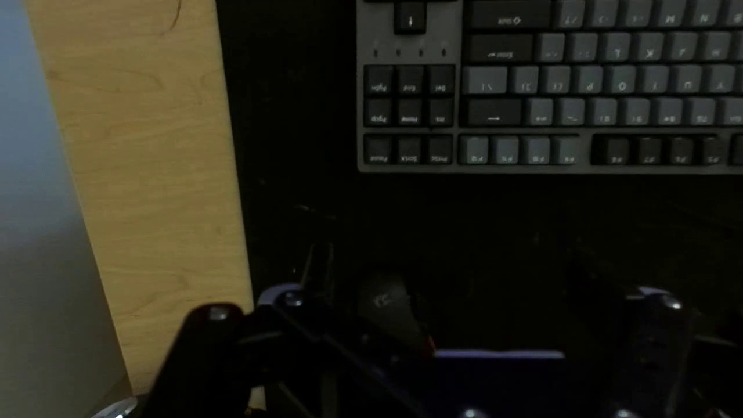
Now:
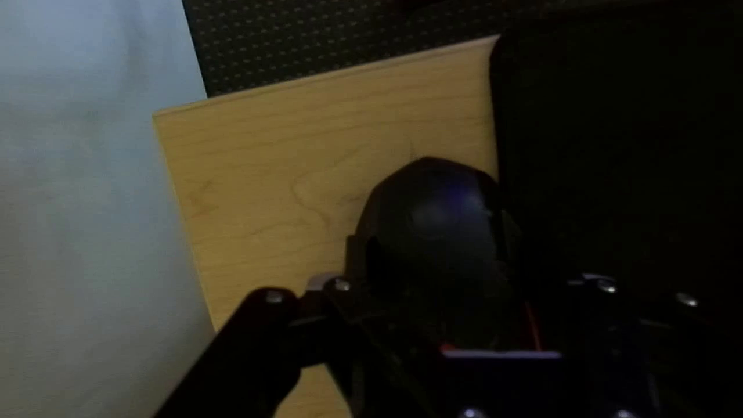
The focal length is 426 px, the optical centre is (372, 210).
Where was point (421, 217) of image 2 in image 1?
moved
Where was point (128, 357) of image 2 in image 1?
[31, 216]
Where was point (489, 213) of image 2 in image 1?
moved
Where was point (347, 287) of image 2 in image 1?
on the gripper
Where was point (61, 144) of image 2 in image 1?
out of view
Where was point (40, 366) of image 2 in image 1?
out of view
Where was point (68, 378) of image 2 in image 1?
out of view
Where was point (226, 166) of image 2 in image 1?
out of view
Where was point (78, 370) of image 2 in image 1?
out of view
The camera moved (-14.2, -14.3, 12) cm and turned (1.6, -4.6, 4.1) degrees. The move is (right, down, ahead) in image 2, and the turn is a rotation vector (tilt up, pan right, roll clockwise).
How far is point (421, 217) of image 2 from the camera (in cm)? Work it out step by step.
Same point in image 1: it moved, so can't triangulate
Depth by eye ≈ 14.7 cm
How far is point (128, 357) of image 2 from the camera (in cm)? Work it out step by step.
Same point in image 1: (31, 216)
Lens distortion: small
With the camera's turn undone = (31, 216) rotated by (-1.6, 4.6, -4.1) degrees = (85, 249)
Disparity in y = 249 − 357 = -108 px
Pixels from centre = 249 − 210 = 39 px
Depth = (focal length × move down − pixels from centre × move ahead) ÷ disparity = (426 × (-14.3) − 39 × 12) ÷ (-108) = (-6091.8 − 468) ÷ (-108) = -6559.8 ÷ (-108) = 60.7 cm
